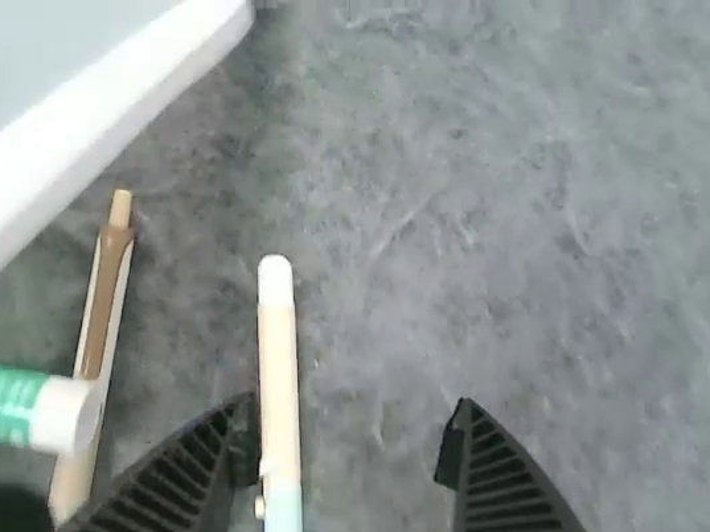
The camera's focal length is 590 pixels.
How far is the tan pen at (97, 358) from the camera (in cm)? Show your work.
Physical size ≈ 1.0 cm
Edge pixels: (76, 355), (111, 361)
Size in the image = sqrt((111 - 76)^2 + (361 - 355)^2) = 36 px
Distance = focal length * physical size / size in the image = 590 * 1.0 / 36 = 16.4 cm
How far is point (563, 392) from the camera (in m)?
0.222
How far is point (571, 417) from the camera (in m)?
0.221
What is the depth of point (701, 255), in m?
0.245
